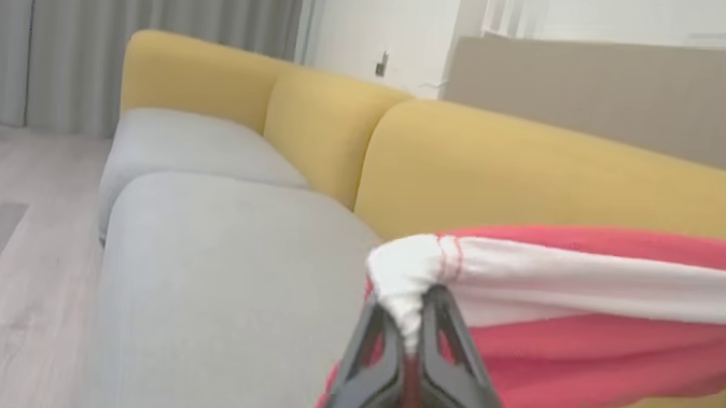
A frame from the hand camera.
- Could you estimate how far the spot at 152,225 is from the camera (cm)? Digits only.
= 98.1
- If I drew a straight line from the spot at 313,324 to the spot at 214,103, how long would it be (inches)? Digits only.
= 84.9
